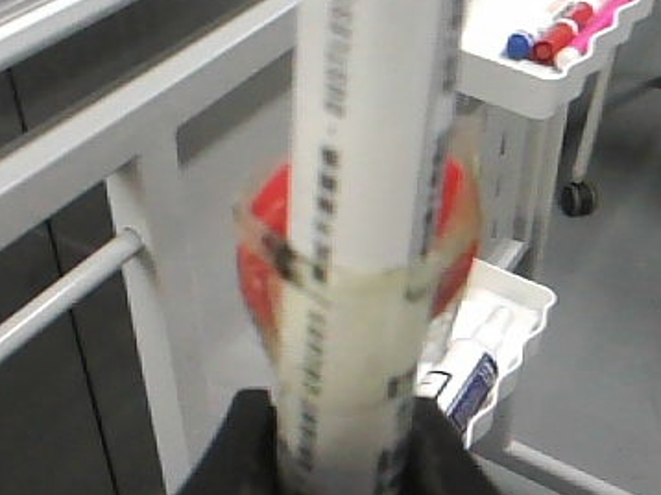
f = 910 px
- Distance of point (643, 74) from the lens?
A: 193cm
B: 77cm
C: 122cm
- A
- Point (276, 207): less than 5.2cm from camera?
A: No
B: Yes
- A
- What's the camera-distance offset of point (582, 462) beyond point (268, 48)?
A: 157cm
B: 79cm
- B
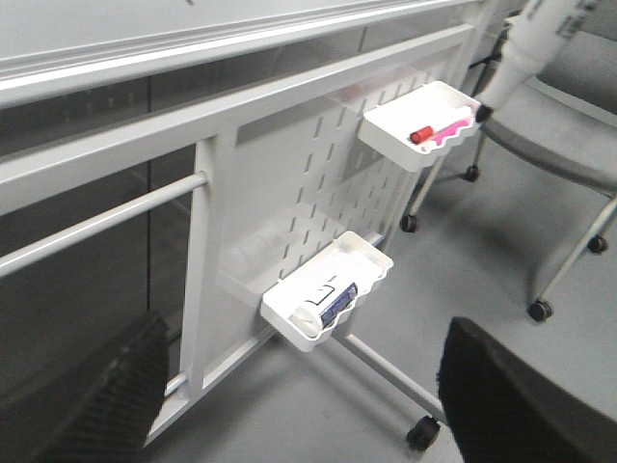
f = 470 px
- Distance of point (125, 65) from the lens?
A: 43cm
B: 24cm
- B
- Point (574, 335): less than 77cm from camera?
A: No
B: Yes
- A
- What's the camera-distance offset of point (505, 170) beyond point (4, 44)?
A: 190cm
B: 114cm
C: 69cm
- A
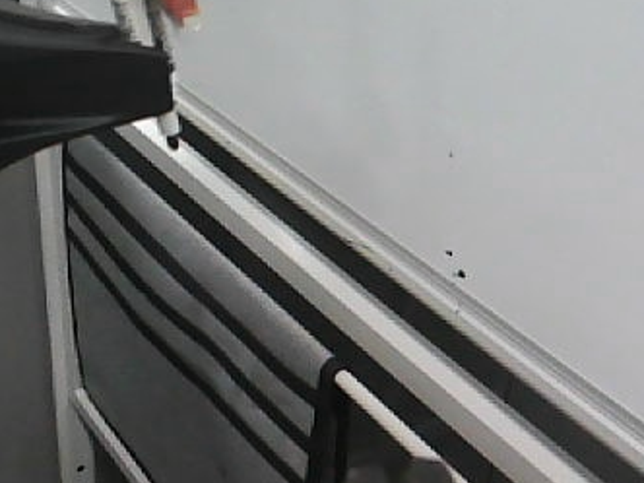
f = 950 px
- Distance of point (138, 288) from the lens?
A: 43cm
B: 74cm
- B
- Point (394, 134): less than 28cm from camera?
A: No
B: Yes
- A
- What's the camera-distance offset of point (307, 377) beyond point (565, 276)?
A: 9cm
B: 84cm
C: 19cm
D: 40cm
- C
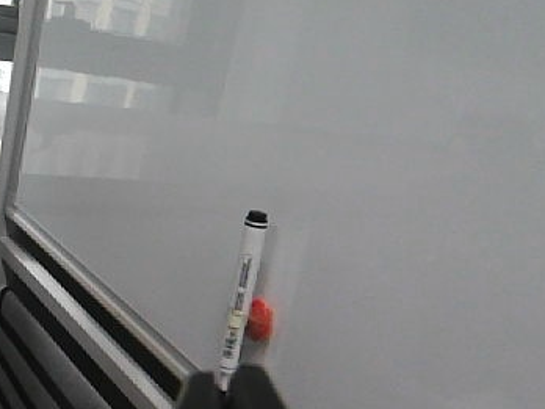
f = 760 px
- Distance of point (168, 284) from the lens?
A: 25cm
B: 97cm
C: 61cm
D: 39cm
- C
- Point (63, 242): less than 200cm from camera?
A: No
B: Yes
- B
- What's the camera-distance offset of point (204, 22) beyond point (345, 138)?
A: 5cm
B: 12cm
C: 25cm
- B
